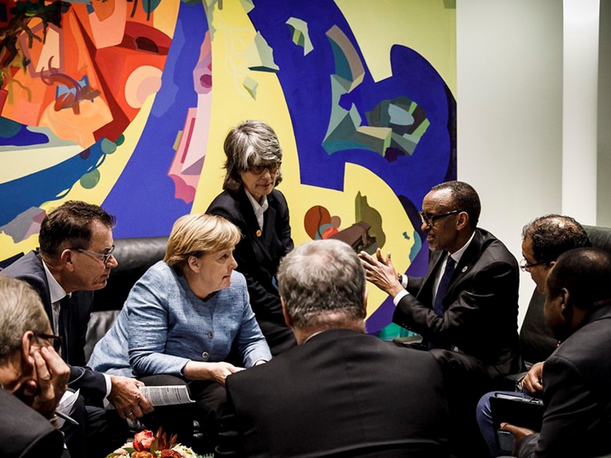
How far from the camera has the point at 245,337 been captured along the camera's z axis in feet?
12.2

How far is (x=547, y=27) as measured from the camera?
5.56 metres

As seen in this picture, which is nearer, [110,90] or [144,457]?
[144,457]

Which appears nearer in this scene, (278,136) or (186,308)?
(186,308)

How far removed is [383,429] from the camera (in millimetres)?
2002

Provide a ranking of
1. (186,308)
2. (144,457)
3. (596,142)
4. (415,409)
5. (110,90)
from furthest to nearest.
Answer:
1. (596,142)
2. (110,90)
3. (186,308)
4. (144,457)
5. (415,409)

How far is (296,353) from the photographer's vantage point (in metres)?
2.09

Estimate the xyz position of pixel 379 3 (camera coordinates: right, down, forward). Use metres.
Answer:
(0.46, -1.41, 5.12)

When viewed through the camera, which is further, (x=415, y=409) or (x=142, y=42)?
(x=142, y=42)

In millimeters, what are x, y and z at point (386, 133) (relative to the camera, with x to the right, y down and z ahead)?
(515, -608, 5207)

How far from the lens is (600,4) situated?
199 inches

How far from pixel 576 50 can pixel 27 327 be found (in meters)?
4.39

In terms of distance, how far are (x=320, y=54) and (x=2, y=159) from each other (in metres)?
1.96

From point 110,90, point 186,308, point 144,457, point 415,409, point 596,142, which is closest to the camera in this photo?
point 415,409

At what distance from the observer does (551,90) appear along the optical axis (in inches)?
222

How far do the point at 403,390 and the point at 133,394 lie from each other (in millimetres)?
1518

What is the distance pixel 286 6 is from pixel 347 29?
426mm

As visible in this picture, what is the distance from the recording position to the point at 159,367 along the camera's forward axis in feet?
11.1

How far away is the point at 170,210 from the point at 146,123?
51 centimetres

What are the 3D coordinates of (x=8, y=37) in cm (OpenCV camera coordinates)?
(-153, -99, 415)

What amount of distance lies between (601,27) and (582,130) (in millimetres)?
653

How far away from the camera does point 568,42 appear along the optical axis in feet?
17.8

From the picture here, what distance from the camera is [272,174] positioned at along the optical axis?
4.36m
